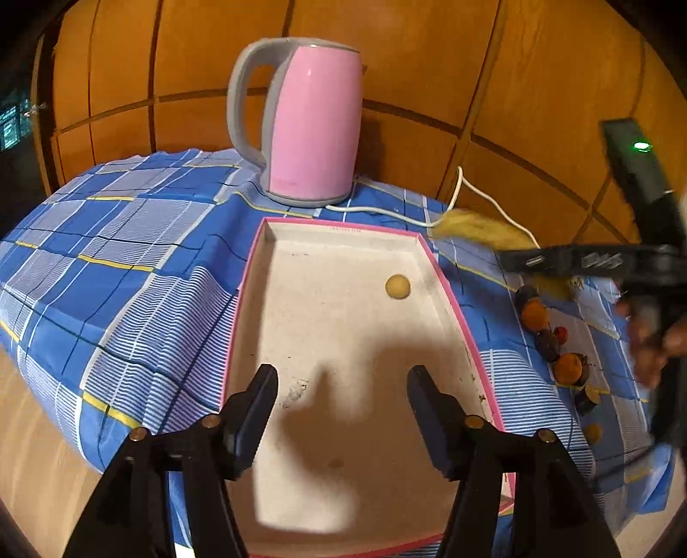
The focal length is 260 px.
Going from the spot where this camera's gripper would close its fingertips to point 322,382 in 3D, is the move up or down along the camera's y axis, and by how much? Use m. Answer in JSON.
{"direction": "down", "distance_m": 0.027}

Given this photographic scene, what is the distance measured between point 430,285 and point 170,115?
717mm

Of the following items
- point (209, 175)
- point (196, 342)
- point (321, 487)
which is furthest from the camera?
point (209, 175)

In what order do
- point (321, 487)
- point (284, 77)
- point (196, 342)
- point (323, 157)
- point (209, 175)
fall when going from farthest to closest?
point (209, 175)
point (323, 157)
point (284, 77)
point (196, 342)
point (321, 487)

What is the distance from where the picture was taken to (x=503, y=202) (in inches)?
18.36

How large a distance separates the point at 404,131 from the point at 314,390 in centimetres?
47.5

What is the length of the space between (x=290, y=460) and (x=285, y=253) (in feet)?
0.677

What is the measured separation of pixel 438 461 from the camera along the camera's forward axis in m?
0.070

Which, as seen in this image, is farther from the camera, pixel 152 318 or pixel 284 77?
pixel 284 77

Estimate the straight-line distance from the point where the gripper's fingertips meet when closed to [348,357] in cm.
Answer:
7.6

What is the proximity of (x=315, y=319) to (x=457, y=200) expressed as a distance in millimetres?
444

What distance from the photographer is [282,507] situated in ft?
0.394

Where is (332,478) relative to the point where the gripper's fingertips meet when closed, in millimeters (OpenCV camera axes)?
(-5, 79, 9)

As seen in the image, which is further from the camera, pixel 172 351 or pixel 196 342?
pixel 196 342

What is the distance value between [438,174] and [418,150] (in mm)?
64

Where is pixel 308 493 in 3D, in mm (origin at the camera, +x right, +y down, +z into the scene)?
(-21, 120, 130)

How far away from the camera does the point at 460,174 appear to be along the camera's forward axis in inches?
13.81

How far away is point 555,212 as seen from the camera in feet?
1.428

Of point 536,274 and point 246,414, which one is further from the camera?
point 536,274

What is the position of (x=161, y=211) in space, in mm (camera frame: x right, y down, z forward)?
(-271, -132, 314)

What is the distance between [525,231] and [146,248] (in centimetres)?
65.8

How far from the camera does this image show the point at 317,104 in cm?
25.8

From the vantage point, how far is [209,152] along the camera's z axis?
0.516 metres

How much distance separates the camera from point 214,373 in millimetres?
173

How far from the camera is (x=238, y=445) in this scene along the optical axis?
68mm

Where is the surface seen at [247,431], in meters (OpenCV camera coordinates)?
(-0.031, 0.043, 0.075)

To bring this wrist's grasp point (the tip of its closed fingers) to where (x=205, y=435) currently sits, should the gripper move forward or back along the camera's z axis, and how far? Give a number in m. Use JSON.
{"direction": "back", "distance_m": 0.064}
